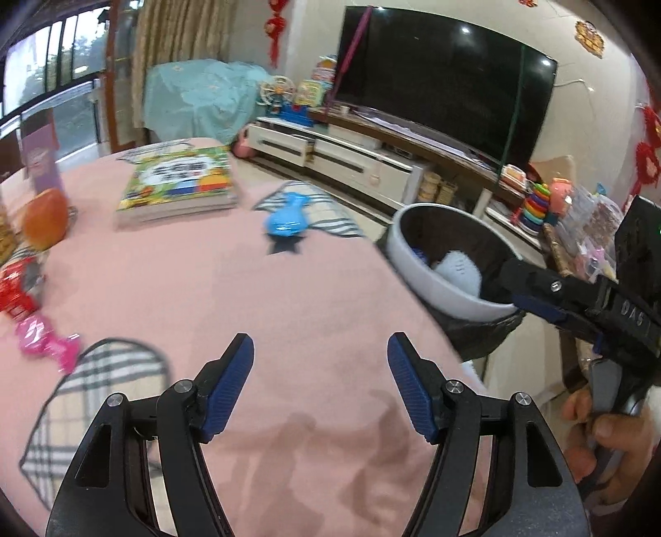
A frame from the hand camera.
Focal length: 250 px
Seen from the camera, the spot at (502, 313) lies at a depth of 206 millimeters.
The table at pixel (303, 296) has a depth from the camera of 222 millimeters.
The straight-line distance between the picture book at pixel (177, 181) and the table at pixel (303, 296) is 244 millimeters.
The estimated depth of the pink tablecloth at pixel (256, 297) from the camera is 214 millimeters.
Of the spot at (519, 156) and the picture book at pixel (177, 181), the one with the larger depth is the spot at (519, 156).
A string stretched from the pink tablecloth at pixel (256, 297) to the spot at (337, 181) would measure 1309 millimeters.
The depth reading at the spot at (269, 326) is 195 millimeters.
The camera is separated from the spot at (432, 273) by 226 millimeters.
